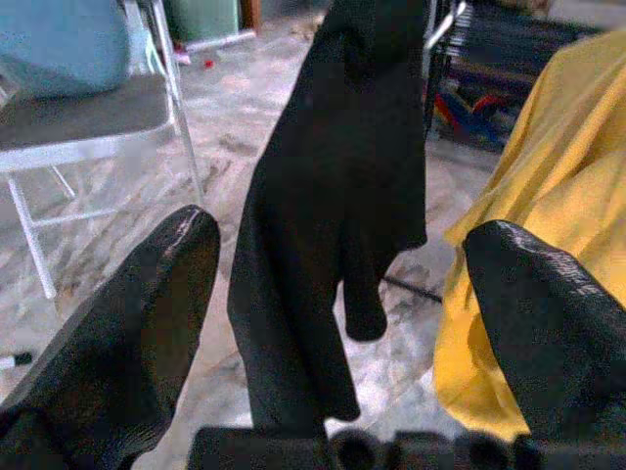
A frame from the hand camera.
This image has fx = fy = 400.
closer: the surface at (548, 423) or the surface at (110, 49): the surface at (548, 423)
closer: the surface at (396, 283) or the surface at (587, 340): the surface at (587, 340)
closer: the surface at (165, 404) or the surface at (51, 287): the surface at (165, 404)
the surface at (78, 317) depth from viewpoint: 63 millimetres
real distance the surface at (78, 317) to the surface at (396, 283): 983 millimetres
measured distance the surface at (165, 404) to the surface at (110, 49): 1016 millimetres
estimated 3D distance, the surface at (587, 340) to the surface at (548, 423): 19 millimetres
